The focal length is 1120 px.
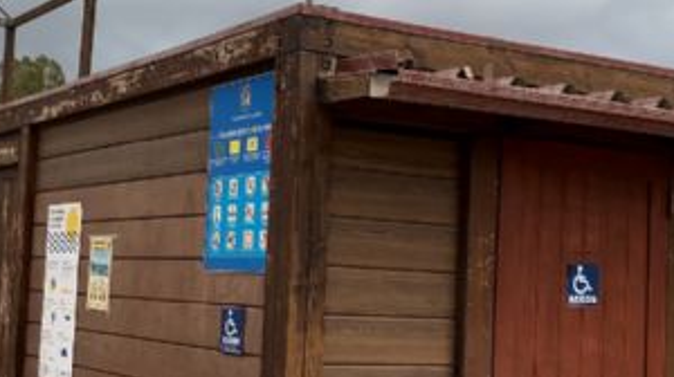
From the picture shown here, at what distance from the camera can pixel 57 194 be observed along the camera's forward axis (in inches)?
206

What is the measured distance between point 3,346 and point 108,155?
1.43 metres

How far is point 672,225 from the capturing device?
4399 millimetres

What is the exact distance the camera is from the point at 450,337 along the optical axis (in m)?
3.81

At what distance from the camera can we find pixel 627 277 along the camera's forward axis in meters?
4.24

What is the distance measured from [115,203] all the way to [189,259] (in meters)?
0.73

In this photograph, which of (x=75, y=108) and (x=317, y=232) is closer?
(x=317, y=232)

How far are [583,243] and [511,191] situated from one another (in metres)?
0.38

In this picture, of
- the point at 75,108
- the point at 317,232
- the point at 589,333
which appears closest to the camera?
the point at 317,232

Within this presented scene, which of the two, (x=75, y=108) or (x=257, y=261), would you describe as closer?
(x=257, y=261)

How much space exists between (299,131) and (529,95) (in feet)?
2.26

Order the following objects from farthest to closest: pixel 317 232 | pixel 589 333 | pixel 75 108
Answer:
pixel 75 108 > pixel 589 333 > pixel 317 232

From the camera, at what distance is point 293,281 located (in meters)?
3.39

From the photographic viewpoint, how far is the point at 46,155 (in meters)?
5.41

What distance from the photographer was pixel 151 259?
14.2 ft

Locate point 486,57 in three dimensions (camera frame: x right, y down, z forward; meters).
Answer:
(0.51, -0.46, 3.99)

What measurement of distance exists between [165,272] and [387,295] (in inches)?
39.0

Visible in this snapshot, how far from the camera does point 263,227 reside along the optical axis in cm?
359

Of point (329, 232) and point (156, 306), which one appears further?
point (156, 306)

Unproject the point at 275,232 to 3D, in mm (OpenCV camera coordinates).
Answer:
(-193, 136, 3485)

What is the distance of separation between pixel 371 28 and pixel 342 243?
0.69 metres

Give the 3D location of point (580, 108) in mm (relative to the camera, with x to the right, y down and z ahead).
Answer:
(740, -243, 3535)

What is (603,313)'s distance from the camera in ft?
13.7
